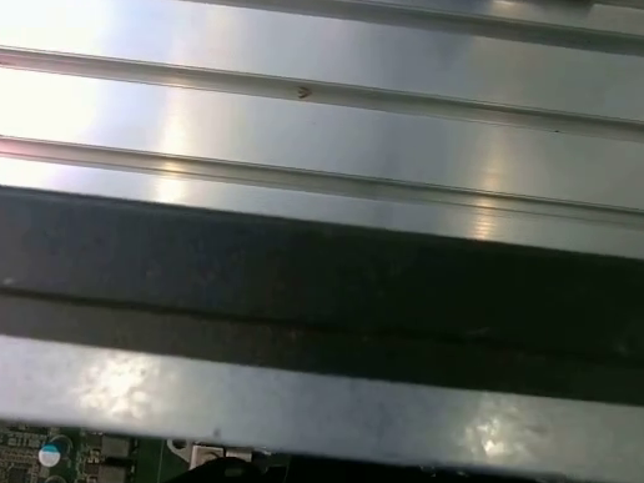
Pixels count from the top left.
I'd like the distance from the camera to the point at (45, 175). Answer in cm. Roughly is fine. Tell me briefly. The distance from the camera to the point at (45, 175) is 21 cm.
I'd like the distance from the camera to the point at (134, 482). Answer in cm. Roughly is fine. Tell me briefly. The distance from the camera to the point at (134, 482) is 18 cm.
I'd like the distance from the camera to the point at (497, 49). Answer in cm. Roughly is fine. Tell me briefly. The distance from the camera to the point at (497, 49) is 23 cm.
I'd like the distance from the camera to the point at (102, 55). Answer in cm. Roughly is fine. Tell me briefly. The distance from the camera to the point at (102, 55) is 21 cm.
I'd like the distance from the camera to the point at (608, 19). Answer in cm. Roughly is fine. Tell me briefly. The distance from the camera to the point at (608, 19) is 23 cm.
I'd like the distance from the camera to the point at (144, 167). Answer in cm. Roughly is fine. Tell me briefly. The distance from the camera to the point at (144, 167) is 21 cm.
